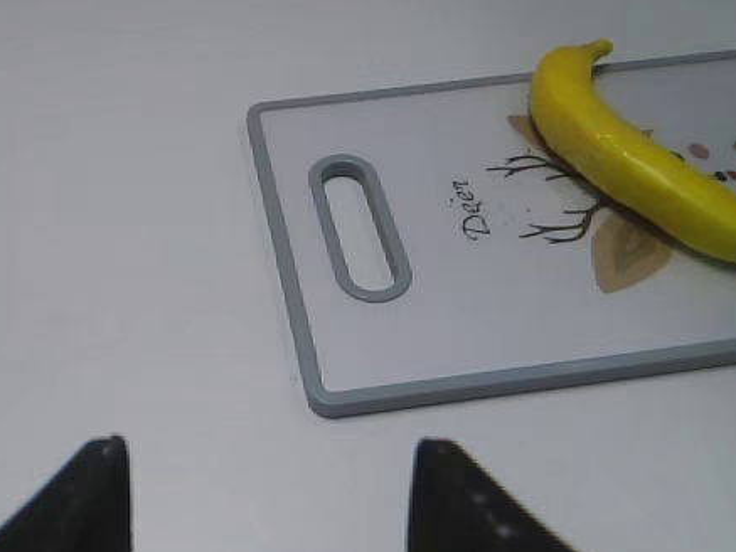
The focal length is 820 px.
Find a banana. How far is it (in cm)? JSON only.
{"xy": [647, 179], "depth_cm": 42.6}
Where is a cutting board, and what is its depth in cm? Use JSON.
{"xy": [521, 285], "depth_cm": 42.5}
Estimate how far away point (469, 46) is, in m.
0.567
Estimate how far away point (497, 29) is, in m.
0.577
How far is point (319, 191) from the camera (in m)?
0.471
